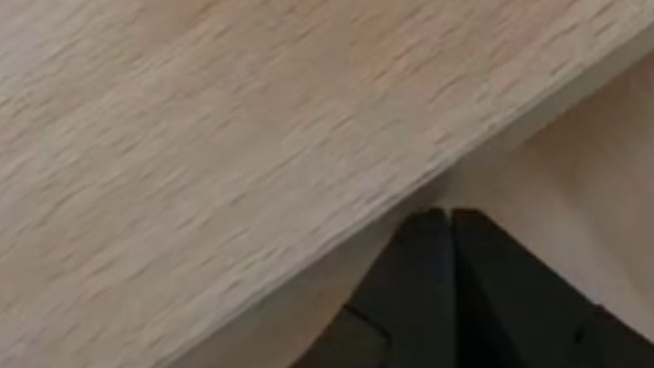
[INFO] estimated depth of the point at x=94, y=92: 12.7 centimetres
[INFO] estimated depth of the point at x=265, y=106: 12.1 centimetres
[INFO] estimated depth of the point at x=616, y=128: 13.1 centimetres
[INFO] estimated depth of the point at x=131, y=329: 12.1 centimetres
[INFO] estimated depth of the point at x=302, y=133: 11.9 centimetres
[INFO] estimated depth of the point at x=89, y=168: 12.5 centimetres
